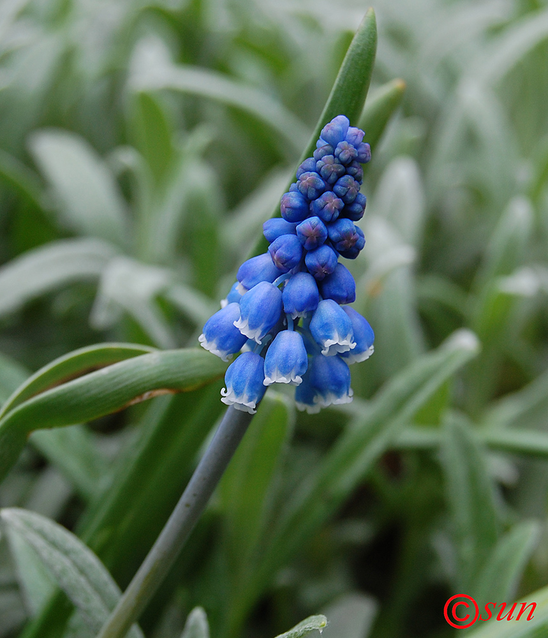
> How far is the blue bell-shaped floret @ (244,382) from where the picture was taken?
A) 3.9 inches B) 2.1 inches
A
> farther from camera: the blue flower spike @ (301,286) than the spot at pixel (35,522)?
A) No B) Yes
A
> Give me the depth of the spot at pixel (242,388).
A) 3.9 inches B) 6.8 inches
A
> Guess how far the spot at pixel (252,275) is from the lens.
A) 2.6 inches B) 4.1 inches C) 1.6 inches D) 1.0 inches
B
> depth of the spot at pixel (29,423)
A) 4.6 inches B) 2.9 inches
A
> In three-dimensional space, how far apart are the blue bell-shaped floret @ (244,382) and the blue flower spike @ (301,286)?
0.5 inches
